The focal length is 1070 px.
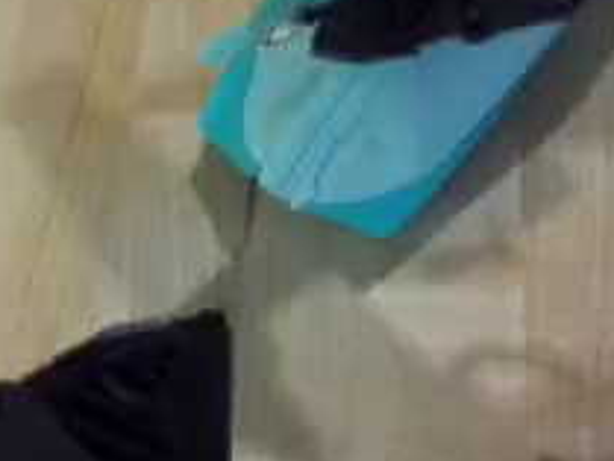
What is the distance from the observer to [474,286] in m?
0.349

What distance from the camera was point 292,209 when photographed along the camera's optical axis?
1.180 feet

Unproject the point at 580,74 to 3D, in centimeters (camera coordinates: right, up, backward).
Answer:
(9.7, 5.5, -39.2)

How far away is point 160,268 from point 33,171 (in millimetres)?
59

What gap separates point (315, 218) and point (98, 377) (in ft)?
0.706

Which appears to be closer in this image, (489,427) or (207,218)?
(489,427)

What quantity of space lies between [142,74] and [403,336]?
0.441 ft

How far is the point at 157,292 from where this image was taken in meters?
0.343

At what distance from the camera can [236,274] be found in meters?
0.347

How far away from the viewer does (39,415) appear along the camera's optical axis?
134mm

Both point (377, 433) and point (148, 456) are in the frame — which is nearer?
point (148, 456)

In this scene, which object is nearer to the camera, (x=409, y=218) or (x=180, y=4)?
(x=409, y=218)

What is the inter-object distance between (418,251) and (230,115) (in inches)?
2.99

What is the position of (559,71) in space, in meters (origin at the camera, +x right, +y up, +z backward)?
(0.090, 0.057, -0.392)

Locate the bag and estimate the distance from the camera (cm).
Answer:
[377, 118], 31.7 cm

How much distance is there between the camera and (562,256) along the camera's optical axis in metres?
0.356

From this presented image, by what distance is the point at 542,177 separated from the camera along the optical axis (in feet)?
1.215

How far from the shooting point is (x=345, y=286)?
13.67 inches
